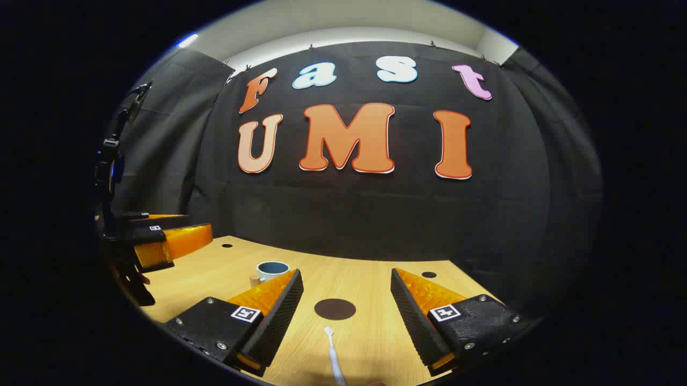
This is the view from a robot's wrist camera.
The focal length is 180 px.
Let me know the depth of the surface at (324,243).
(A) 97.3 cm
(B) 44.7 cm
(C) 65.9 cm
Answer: (C)
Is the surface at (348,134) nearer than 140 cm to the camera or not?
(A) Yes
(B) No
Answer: (A)
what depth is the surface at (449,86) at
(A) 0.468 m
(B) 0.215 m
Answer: (A)
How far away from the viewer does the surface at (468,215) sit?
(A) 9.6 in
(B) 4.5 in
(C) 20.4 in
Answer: (C)
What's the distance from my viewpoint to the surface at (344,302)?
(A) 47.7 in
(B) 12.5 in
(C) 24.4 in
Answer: (B)
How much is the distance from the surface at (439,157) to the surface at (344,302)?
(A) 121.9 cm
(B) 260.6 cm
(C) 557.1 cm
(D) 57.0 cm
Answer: (D)
